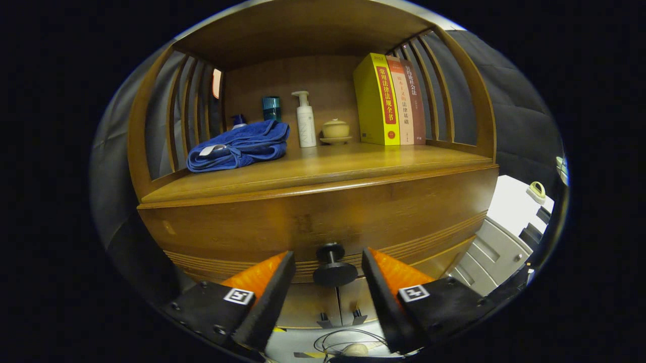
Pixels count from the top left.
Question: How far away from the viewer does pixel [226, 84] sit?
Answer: It's 390 millimetres away.

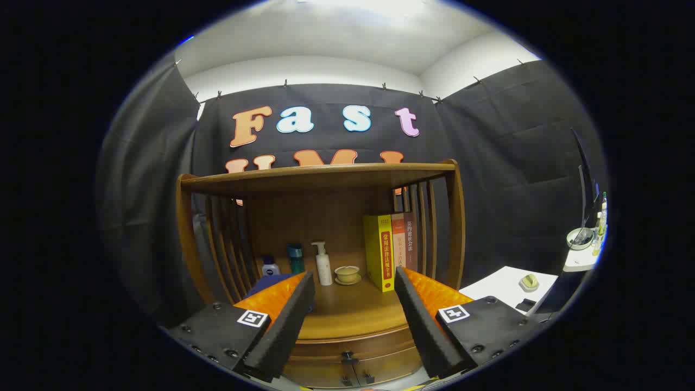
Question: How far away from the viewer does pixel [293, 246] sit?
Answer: It's 595 millimetres away.

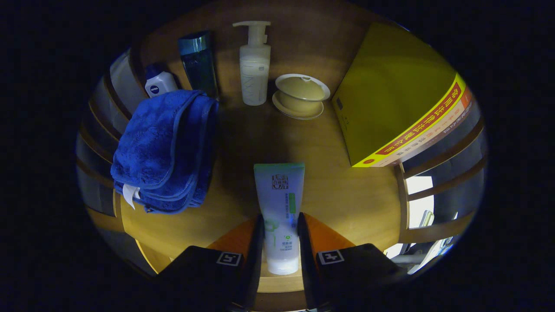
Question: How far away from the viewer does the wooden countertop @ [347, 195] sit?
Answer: It's 206 millimetres away.

